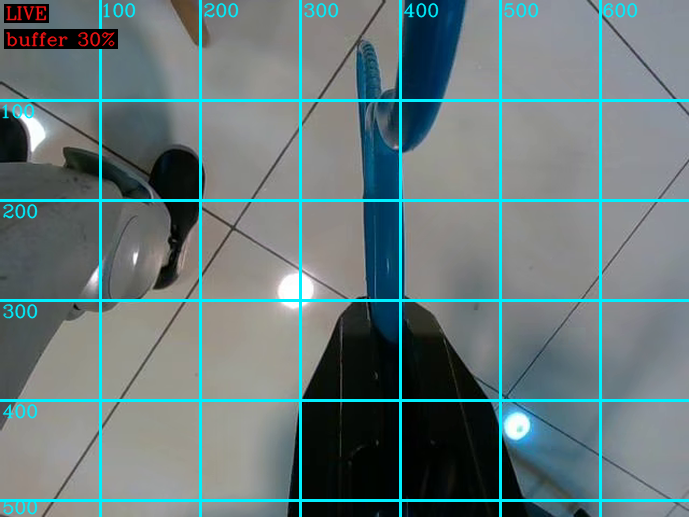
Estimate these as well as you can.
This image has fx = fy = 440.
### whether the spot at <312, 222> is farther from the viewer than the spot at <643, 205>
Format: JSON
{"estimate": false}

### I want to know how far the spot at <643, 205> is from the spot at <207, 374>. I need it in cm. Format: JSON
{"estimate_cm": 78.0}

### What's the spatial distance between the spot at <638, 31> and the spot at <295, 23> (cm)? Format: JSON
{"estimate_cm": 52.8}

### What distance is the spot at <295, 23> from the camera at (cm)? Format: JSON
{"estimate_cm": 56.2}

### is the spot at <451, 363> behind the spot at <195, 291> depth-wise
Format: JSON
{"estimate": false}

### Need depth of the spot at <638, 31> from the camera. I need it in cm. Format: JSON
{"estimate_cm": 66.6}

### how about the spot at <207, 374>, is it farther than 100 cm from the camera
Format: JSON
{"estimate": false}

